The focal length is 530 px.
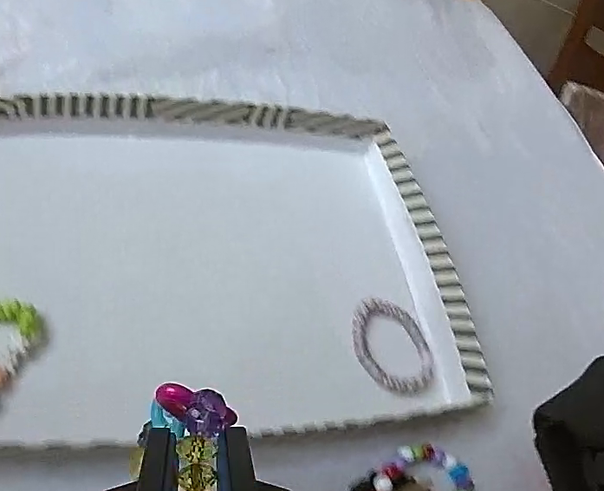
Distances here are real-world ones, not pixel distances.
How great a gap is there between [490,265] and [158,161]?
27.0 cm

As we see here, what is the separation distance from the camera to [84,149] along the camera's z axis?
337mm

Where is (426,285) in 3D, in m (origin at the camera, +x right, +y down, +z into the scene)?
(0.086, 0.026, 0.358)

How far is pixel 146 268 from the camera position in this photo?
30.2cm

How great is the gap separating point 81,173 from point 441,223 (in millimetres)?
275

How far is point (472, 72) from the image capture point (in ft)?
1.894

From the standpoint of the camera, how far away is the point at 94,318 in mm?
272

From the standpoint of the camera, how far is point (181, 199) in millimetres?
341

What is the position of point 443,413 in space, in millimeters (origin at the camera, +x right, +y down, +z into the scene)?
(85, 94, 291)

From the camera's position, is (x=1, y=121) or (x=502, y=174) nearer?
(x=1, y=121)

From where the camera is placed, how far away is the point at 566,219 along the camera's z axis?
513 millimetres

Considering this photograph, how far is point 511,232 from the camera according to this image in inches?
18.00

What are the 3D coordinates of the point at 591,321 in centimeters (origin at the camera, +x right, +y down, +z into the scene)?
(27.2, 6.0, 44.0)

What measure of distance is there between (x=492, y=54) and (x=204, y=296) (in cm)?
50.2

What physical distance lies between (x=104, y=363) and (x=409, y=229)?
0.755ft

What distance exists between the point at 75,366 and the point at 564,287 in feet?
1.345

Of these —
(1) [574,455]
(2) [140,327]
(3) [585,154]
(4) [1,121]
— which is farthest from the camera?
(3) [585,154]

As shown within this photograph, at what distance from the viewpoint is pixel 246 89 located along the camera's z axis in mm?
433

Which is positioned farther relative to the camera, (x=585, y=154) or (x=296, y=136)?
(x=585, y=154)

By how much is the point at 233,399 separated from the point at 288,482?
0.054 m

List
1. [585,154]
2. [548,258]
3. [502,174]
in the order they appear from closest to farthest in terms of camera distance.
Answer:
[548,258] < [502,174] < [585,154]

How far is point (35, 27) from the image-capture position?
36.7 centimetres

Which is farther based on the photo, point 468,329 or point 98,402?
point 468,329
